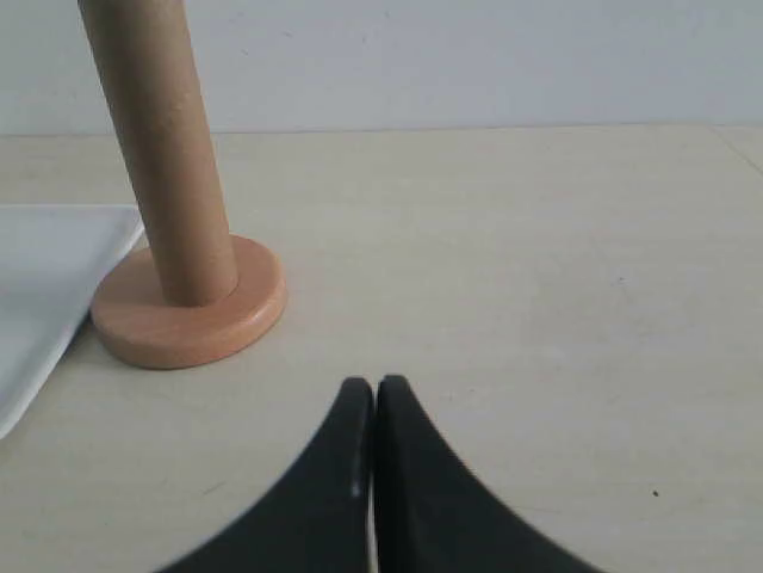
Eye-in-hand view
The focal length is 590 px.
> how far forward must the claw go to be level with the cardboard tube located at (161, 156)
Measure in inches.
8.9 in
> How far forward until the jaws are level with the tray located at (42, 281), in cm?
31.4 cm
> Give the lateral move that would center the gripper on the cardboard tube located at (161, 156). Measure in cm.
Left: 11.7 cm
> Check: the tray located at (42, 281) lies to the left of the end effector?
Yep
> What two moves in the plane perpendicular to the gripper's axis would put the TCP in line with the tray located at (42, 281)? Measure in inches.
Left: 9.8 in, down: 3.8 in
